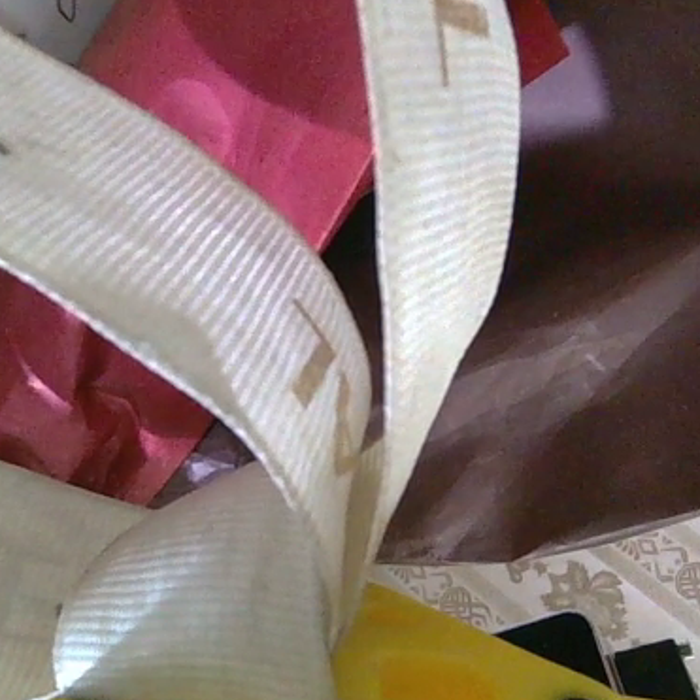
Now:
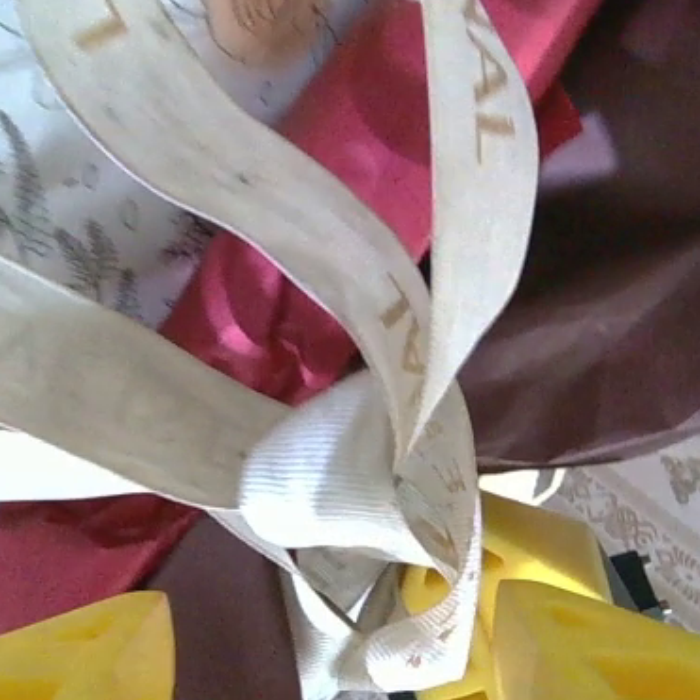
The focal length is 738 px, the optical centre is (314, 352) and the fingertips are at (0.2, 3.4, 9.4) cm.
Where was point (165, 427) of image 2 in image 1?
out of view
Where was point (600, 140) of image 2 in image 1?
[585, 70]
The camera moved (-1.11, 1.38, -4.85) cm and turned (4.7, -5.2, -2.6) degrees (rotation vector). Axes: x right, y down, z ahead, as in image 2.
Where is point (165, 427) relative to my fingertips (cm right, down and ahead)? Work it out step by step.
Same point in image 1: out of view, so can't triangulate
Depth ≈ 11.9 cm
Right of the camera = (x - centre x) * depth / focal length = (165 - 314) * 11.9 / 738 = -2.4 cm
Down from the camera = (y - centre y) * depth / focal length = (427 - 352) * 11.9 / 738 = 1.2 cm
From the fingertips = (right, down, depth) - fingertips = (-2.4, 1.2, 11.9) - (0.2, 3.4, 9.4) = (-2.6, -2.2, 2.5) cm
Would the fingertips close on that exact spot? no
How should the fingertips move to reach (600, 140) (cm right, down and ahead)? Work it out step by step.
Same point in image 1: (585, 70)
Lens distortion: small
Corrected for the turn = (585, 70) rotated by (-4.7, 5.2, 2.6) degrees = (667, 142)
Parallax in x = 667 - 600 = 67 px
Pixels from centre = 667 - 314 = 353 px
Depth = (focal length * move right - pixels from centre * move ahead) / parallax = (738 * (-1.11) - 353 * (-4.85)) / 67 = (-819.18 - (-1712.05)) / 67 = 892.87 / 67 = 13.3 cm
Right of the camera = (x - centre x) * depth / focal length = (600 - 314) * 13.3 / 738 = 5.2 cm
Down from the camera = (y - centre y) * depth / focal length = (140 - 352) * 13.3 / 738 = -3.8 cm
From the fingertips = (right, down, depth) - fingertips = (5.2, -3.8, 13.3) - (0.2, 3.4, 9.4) = (5.0, -7.2, 3.9) cm
Would the fingertips close on that exact spot? no
